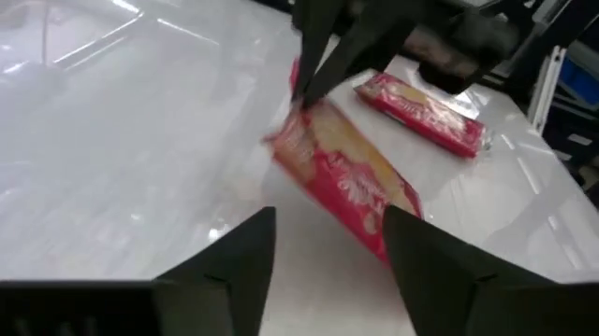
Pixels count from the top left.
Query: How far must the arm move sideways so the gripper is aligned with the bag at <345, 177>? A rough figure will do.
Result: Right 13 mm
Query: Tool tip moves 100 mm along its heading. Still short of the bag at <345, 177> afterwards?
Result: No
